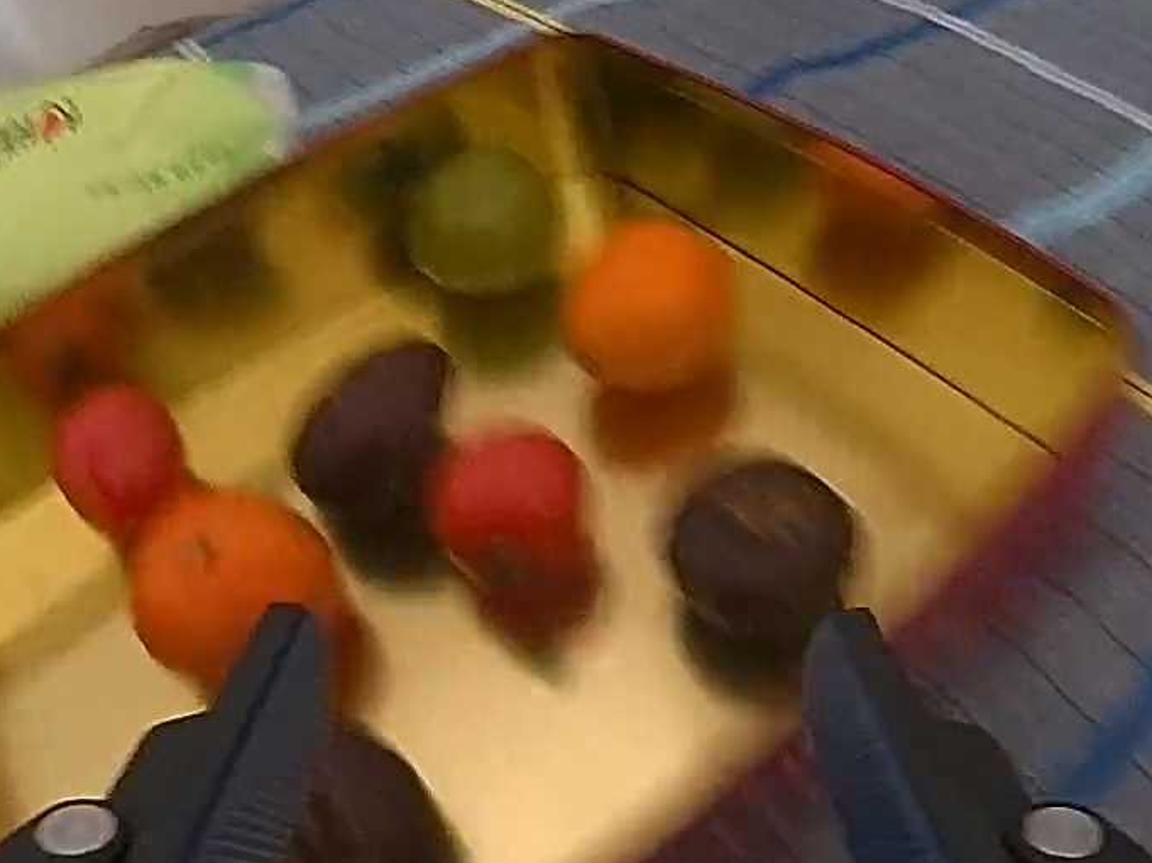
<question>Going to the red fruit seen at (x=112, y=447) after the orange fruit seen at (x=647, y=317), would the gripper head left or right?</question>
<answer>left</answer>
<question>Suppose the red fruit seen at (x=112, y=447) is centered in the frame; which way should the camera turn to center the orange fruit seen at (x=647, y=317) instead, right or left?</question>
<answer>right</answer>
